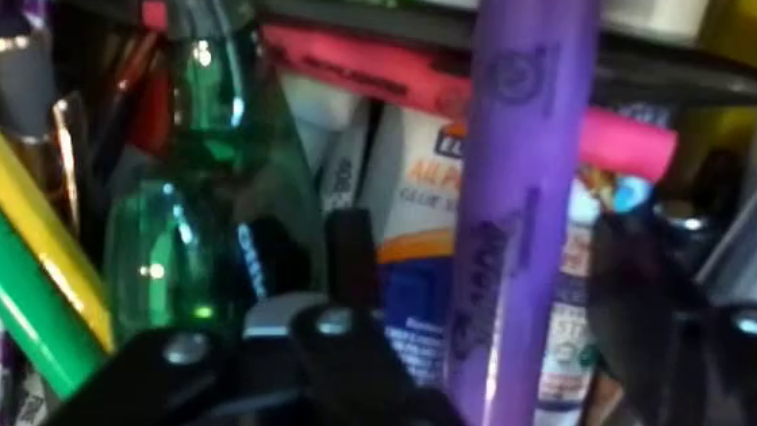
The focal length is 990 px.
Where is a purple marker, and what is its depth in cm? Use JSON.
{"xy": [542, 31], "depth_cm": 14.2}
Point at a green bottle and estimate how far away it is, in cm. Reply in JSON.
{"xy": [216, 234], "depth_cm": 15.1}
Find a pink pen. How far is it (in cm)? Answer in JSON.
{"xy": [367, 69], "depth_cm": 16.6}
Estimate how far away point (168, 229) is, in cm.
15.0
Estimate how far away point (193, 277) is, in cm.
14.9
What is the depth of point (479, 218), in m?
0.154
